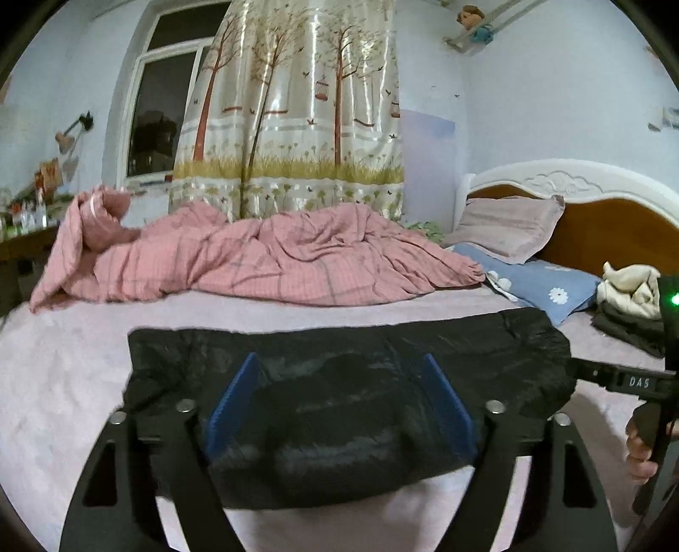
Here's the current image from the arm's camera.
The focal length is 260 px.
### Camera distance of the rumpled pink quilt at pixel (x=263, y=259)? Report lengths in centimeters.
Approximately 64.7 cm.

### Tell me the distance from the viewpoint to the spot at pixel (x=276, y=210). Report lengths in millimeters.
1226 mm.

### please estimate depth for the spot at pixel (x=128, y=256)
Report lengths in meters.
Maybe 0.518 m.

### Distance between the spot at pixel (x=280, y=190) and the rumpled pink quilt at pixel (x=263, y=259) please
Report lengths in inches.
I get 26.5 in.

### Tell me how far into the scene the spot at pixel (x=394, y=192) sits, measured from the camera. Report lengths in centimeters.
Looks like 136.3 cm.

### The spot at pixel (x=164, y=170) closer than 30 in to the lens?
no

